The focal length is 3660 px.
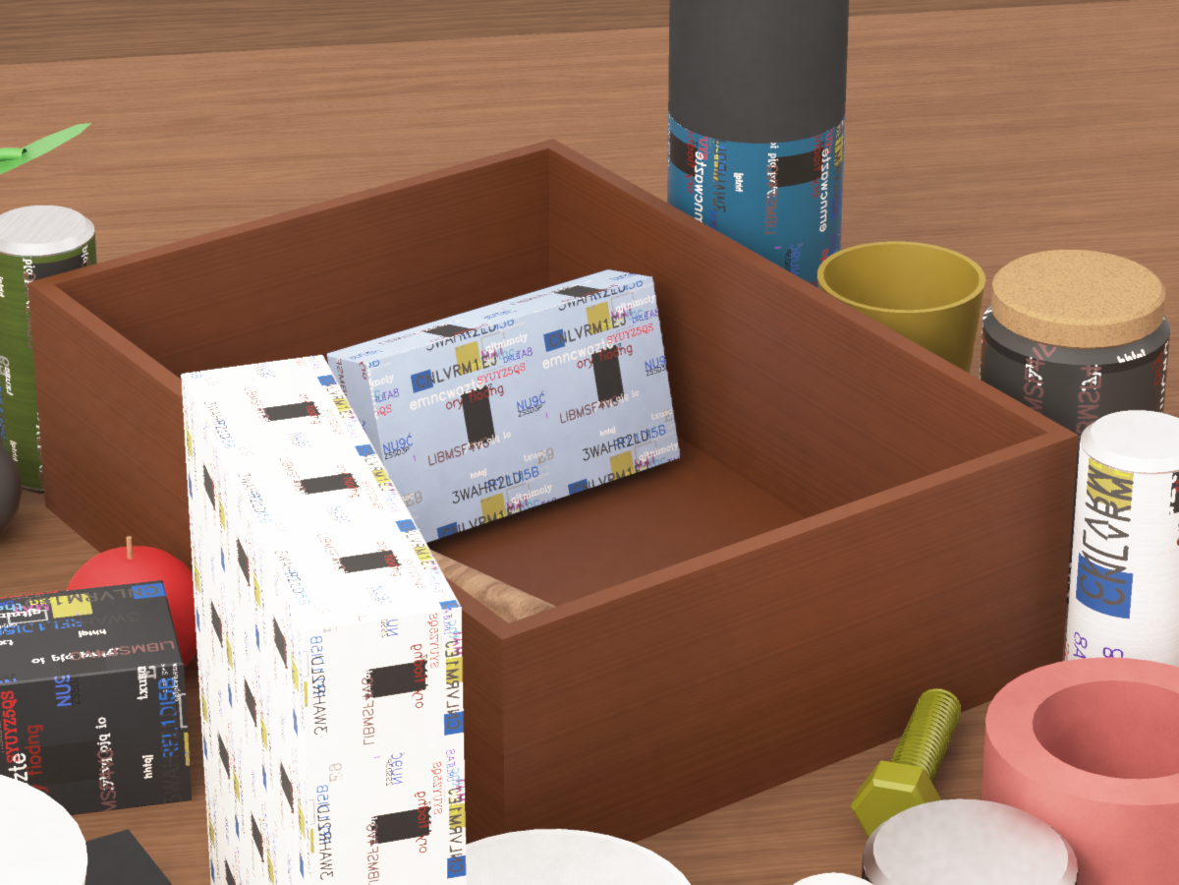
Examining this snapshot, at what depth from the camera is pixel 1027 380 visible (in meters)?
1.644

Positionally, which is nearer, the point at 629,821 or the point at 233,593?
the point at 233,593

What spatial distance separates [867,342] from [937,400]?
0.052 metres

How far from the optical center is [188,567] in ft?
5.339

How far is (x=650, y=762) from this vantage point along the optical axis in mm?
1508

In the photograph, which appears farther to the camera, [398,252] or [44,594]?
[398,252]

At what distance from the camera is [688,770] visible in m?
1.522

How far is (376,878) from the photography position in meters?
1.227

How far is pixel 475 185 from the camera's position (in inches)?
72.62

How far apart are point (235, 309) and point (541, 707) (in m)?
0.401

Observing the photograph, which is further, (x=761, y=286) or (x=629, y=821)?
(x=761, y=286)

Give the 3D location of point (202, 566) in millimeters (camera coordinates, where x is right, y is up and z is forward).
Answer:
(-143, -46, 1351)

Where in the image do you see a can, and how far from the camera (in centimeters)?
(1126, 540), 154.9 centimeters

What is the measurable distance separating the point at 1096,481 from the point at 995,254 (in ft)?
1.653

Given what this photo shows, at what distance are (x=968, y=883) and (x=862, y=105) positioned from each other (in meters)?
0.878

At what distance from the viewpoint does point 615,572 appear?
5.623 feet

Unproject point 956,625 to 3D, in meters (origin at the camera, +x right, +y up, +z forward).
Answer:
(0.159, -0.079, 1.586)

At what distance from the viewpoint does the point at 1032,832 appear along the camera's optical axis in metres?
1.464
